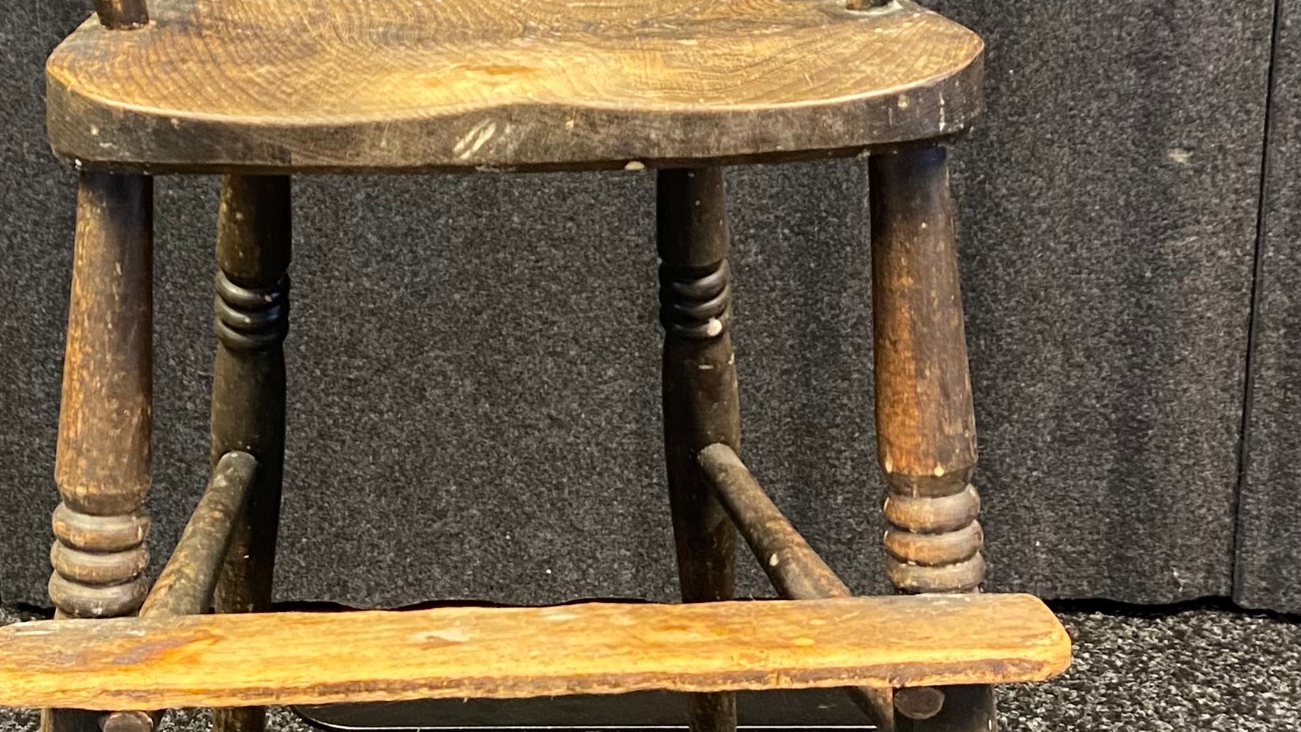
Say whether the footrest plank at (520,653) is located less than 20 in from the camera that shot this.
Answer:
no
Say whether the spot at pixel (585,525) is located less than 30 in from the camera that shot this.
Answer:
no
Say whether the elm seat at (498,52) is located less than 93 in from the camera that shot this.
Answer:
yes
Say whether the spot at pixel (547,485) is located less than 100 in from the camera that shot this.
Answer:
yes
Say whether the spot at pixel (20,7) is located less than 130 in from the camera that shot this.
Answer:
yes
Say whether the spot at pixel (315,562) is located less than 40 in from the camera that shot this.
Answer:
no
